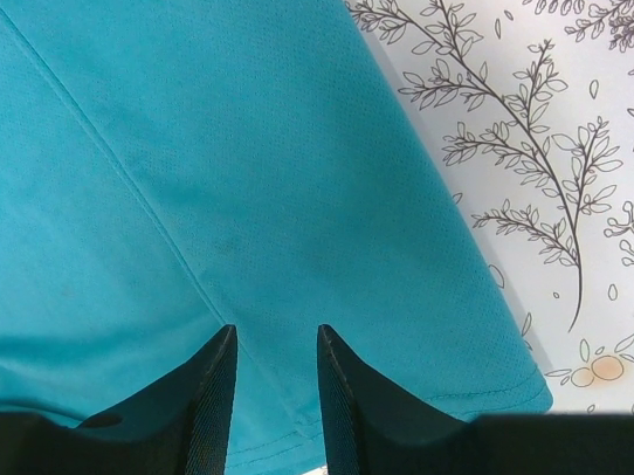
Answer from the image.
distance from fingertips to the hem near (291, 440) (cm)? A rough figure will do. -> approx. 11 centimeters
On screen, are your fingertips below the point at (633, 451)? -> no
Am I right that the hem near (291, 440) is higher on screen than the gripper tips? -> no
